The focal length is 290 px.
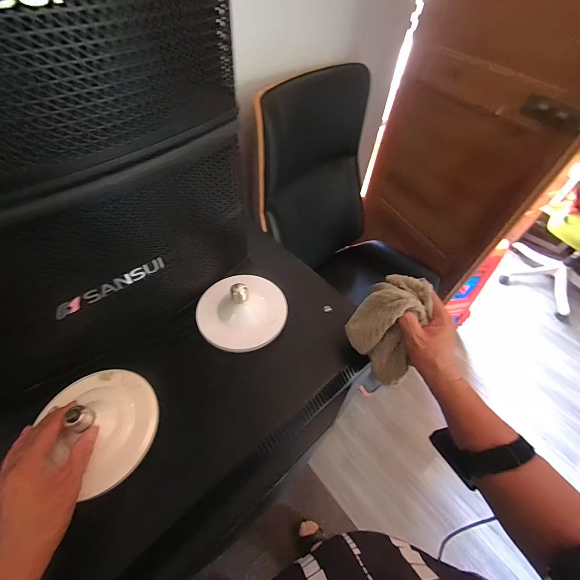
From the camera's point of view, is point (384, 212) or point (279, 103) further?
point (384, 212)

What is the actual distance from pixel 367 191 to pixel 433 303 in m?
1.132

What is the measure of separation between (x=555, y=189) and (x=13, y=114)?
98.67 inches

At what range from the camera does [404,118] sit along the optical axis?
1102mm

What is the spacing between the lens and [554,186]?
71.22 inches

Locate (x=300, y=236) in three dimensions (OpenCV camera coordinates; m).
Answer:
(0.036, -0.206, 1.101)

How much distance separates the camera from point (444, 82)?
927mm

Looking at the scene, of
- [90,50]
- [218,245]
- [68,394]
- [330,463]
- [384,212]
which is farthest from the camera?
[384,212]

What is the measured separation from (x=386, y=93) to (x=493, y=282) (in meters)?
1.584

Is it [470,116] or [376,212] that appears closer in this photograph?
[470,116]

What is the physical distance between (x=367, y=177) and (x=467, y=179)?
0.459m

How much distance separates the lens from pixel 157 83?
361 millimetres

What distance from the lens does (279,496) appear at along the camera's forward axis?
43.04 inches

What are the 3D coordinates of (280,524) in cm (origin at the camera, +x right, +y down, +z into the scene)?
(-3.7, 85.4, 106.0)

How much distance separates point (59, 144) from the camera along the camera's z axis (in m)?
0.363

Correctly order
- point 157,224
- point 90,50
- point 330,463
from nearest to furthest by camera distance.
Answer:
point 90,50 < point 157,224 < point 330,463

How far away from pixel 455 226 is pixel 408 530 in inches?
46.05

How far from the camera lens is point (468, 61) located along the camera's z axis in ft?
2.759

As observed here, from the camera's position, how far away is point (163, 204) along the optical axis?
1.550 feet

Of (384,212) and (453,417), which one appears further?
(384,212)

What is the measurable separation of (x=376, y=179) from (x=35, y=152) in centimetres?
124.5

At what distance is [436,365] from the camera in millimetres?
357

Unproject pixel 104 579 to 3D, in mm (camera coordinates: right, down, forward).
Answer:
(-203, 315, 309)
